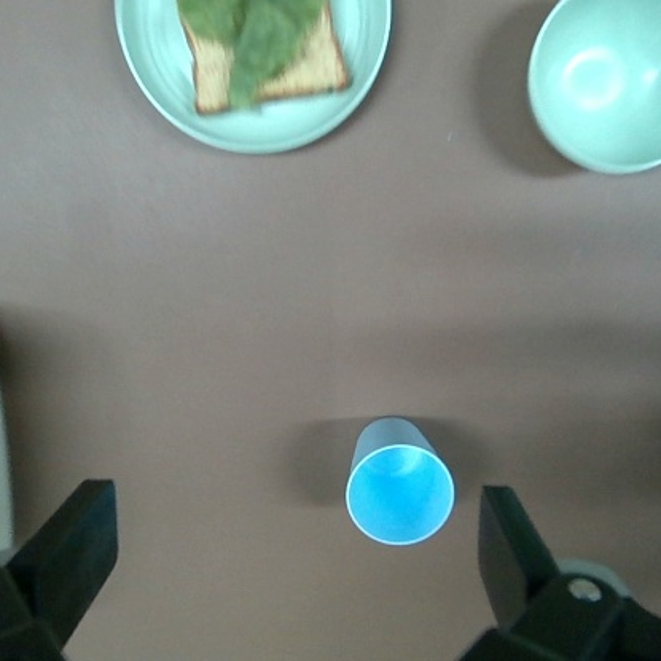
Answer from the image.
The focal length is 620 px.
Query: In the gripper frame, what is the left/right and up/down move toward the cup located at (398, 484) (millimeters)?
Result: right 60 millimeters / down 131 millimeters
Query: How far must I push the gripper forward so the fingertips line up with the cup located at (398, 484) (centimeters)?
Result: 33.2 centimeters
